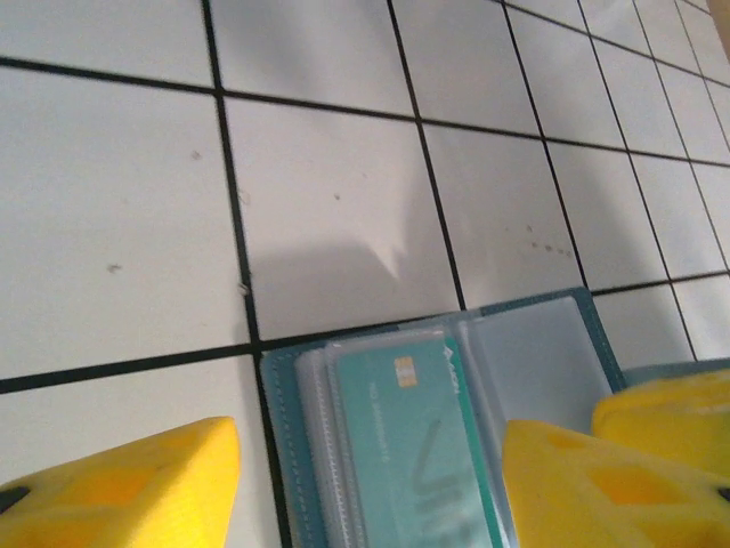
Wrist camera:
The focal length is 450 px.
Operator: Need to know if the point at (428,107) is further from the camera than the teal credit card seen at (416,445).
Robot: Yes.
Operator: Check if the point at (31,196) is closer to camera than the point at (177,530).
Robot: No.
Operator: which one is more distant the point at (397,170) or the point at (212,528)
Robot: The point at (397,170).
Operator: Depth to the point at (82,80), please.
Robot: 151 mm.
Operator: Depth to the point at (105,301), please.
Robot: 138 mm.
